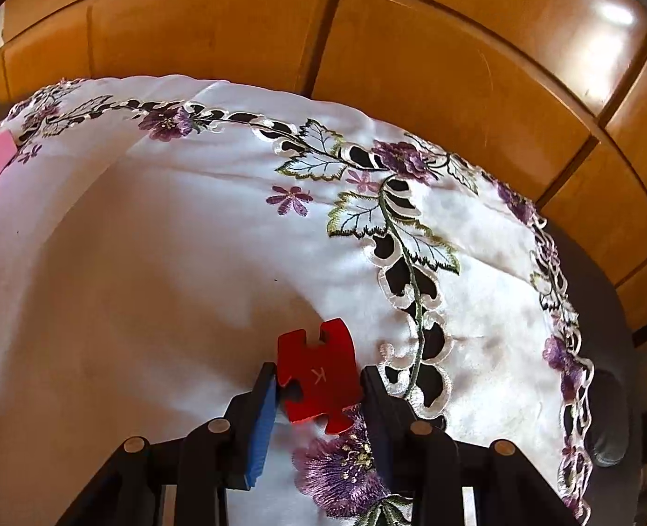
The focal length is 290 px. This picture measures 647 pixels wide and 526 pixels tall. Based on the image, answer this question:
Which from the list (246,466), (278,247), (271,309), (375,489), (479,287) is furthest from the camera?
(479,287)

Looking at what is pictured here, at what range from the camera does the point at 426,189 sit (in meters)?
0.218

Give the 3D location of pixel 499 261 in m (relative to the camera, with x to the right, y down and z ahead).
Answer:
(0.140, -0.005, 0.197)

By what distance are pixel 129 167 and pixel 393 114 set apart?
0.968 feet

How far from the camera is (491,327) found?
157 millimetres

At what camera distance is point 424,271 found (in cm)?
16.8

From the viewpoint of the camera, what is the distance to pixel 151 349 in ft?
0.336

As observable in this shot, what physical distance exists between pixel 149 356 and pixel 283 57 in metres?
0.343

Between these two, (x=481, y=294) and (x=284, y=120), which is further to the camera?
(x=284, y=120)

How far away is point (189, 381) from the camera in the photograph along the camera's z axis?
0.100m

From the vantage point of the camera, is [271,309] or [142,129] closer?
[271,309]

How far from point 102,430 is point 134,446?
4.4cm

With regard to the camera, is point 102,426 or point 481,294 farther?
point 481,294

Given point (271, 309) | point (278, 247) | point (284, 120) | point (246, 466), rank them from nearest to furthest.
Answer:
point (246, 466)
point (271, 309)
point (278, 247)
point (284, 120)

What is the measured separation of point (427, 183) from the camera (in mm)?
225

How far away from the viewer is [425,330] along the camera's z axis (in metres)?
0.144

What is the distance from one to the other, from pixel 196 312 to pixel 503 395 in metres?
0.172

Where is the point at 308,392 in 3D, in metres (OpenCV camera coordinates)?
(-0.005, 0.047, 0.096)

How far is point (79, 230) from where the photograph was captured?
0.394ft

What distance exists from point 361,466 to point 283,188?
158mm

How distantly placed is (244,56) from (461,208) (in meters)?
0.308

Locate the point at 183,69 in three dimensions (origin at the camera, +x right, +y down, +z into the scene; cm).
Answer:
(-18.7, -27.3, 29.3)

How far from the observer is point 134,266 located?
0.395 ft
